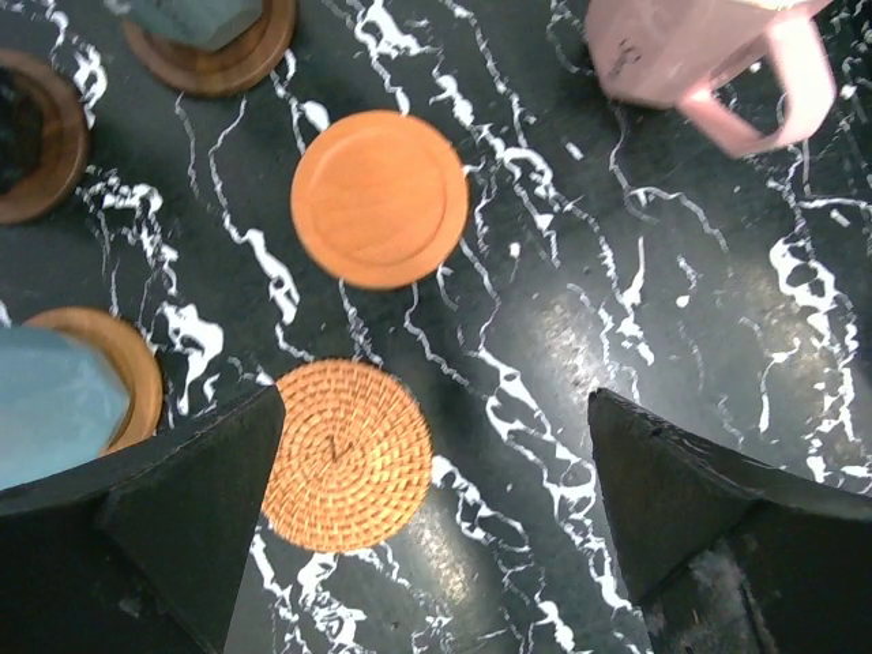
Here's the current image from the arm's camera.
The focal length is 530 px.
<question>Which half of the picture (left or right) would you mask so that the light blue cup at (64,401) disappears?</question>
<answer>left</answer>
<question>On a centred gripper, which side is a bumper pad against the smooth wooden coaster at (96,327) least needed, right or left?</question>
<answer>right</answer>
<question>Is a small rightward camera yaw a good way to centre the smooth wooden coaster at (96,327)?</question>
<answer>no</answer>
